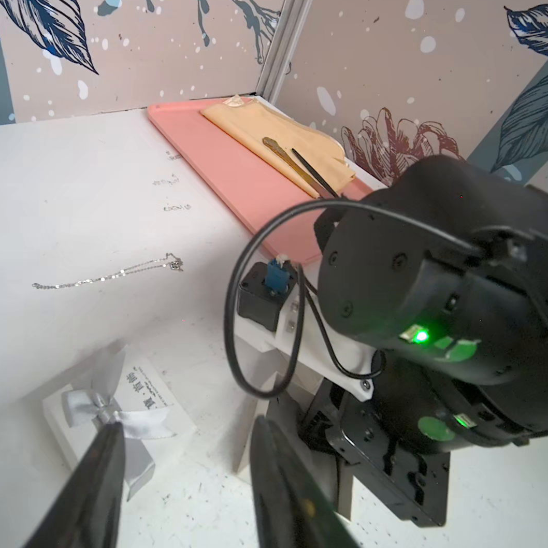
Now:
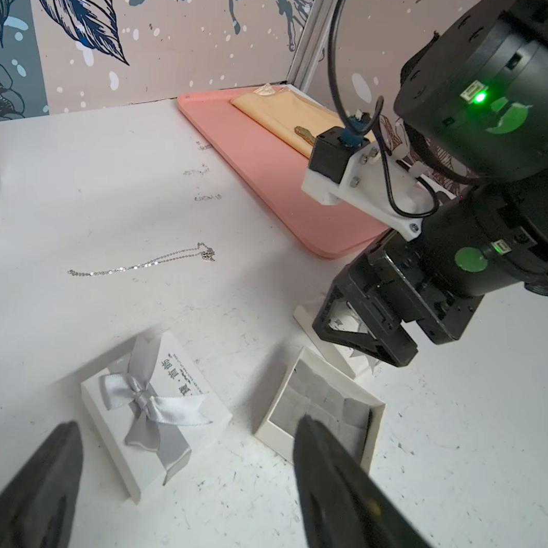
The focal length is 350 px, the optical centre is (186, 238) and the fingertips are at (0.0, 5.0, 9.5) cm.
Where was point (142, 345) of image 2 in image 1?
[106, 358]
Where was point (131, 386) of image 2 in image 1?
[94, 401]
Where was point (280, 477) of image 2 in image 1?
[244, 486]
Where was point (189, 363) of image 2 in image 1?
[154, 376]
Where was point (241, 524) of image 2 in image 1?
[205, 536]
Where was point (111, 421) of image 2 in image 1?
[72, 439]
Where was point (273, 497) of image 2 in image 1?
[238, 506]
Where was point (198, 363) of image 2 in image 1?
[163, 375]
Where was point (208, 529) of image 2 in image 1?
[173, 542]
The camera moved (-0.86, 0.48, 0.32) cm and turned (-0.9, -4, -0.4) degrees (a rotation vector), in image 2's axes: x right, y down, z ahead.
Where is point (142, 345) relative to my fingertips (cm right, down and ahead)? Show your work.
In image 1: (106, 358)
Lens distortion: small, but non-square pixels can throw off triangulation
Depth by eye ≈ 25.6 cm
Right of the camera ≈ -3.2 cm
Down from the camera ≈ 7.3 cm
Offset = (right, down, depth) - fingertips = (-3.2, 7.3, 25.6) - (0.0, 5.0, 9.5) = (-3.2, 2.3, 16.1) cm
Between the fingers? no
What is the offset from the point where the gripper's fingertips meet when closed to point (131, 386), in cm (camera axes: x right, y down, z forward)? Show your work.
In image 1: (94, 401)
Lens distortion: small
With the camera's turn undone = (94, 401) rotated by (0.9, 4, 0.4) degrees = (119, 391)
Parallax in x = 119 - 131 = -12 px
Pixels from centre = 119 - 186 = -67 px
Depth = (focal length * move right - pixels from centre * move ahead) / parallax = (350 * (-0.86) - (-67) * 0.32) / (-12) = (-301 - (-21.44)) / (-12) = -279.56 / (-12) = 23.3 cm
Right of the camera ≈ -3.7 cm
Down from the camera ≈ 9.2 cm
Offset = (right, down, depth) - fingertips = (-3.7, 9.2, 23.3) - (0.0, 5.0, 9.5) = (-3.7, 4.2, 13.8) cm
Between the fingers? no
